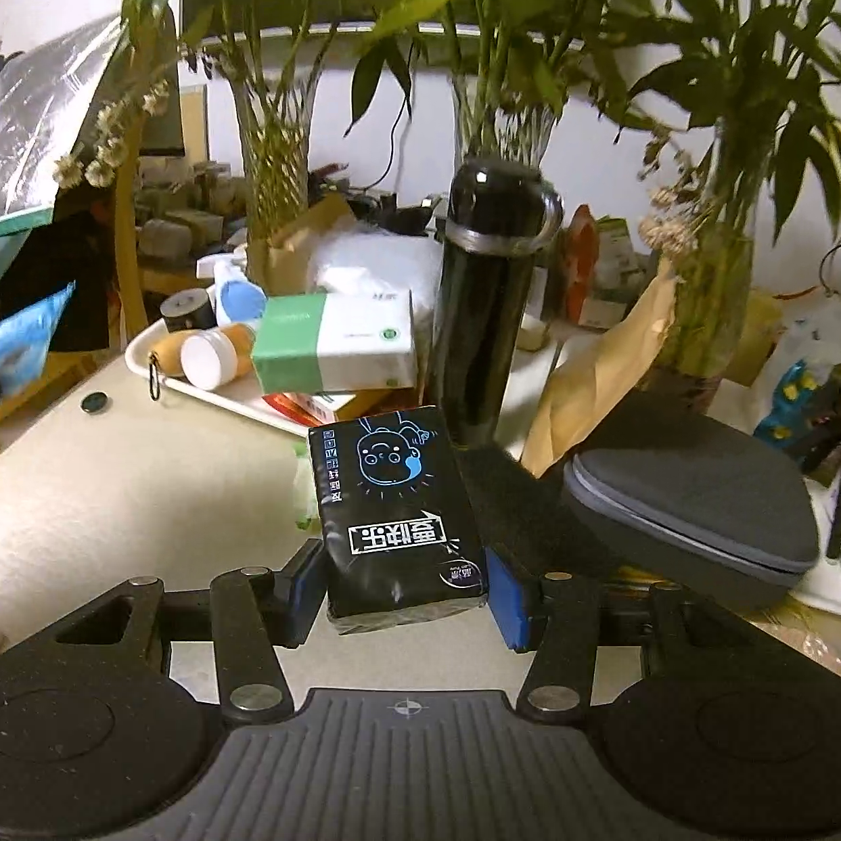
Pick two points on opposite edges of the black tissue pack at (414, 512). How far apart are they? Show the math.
Actual span ≈ 4.0 cm
Edge pixels: (320, 527), (469, 504)
Span in pixels = √((469 − 320)² + (527 − 504)²) = 151 px
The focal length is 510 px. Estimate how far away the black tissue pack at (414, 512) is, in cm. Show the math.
Distance from the camera = focal length × actual span ÷ span in pixels = 510 × 4.0 ÷ 151 = 13.5 cm
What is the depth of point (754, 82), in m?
0.254
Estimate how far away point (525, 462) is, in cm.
39.6
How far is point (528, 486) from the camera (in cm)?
33.6
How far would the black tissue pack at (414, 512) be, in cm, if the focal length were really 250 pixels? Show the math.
Distance from the camera = focal length × actual span ÷ span in pixels = 250 × 4.0 ÷ 151 = 6.6 cm
